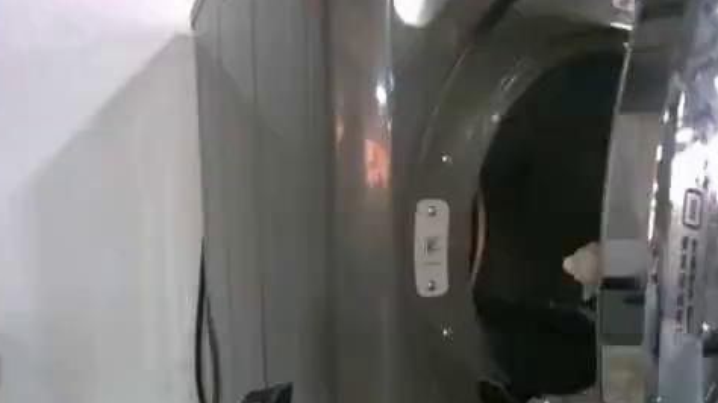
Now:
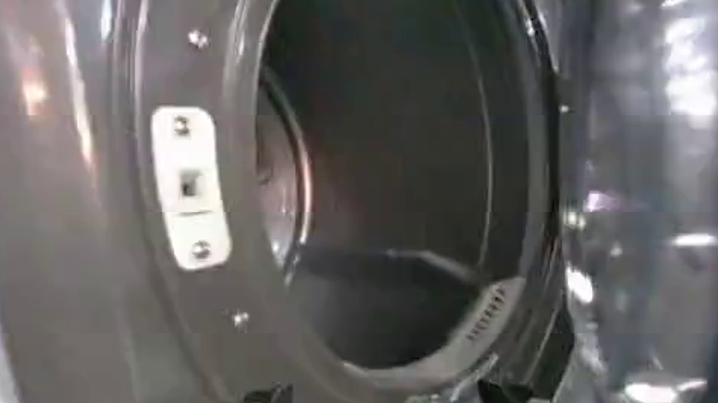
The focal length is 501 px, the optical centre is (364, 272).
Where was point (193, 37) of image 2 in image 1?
[444, 158]
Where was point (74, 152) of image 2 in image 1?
[379, 225]
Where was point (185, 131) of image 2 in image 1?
[433, 213]
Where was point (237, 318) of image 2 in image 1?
[444, 331]
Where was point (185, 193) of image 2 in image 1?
[428, 250]
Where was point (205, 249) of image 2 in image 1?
[433, 285]
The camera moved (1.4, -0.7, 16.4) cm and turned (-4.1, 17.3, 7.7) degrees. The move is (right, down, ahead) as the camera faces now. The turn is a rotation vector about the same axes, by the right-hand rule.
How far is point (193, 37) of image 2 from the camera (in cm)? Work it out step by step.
In image 1: (444, 158)
Lens distortion: small
Corrected for the turn = (444, 158) rotated by (4.1, -17.3, -7.7) degrees = (273, 119)
Parallax in y = 119 - 37 = 82 px
Pixels from centre = 119 - 272 = -153 px
Depth = (focal length × move down - pixels from centre × move ahead) / parallax = (501 × (-0.7) - (-153) × 16.4) / 82 = (-350.7 - (-2509.2)) / 82 = 2158.5 / 82 = 26.3 cm
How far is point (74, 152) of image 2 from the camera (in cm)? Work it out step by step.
In image 1: (379, 225)
Lens distortion: small
Corrected for the turn = (379, 225) rotated by (4.1, -17.3, -7.7) degrees = (215, 195)
Parallax in x = 215 - 74 = 141 px
Pixels from centre = 215 - 364 = -149 px
Depth = (focal length × move right - pixels from centre × move ahead) / parallax = (501 × 1.4 - (-149) × 16.4) / 141 = (701.4 - (-2443.6)) / 141 = 3145 / 141 = 22.3 cm
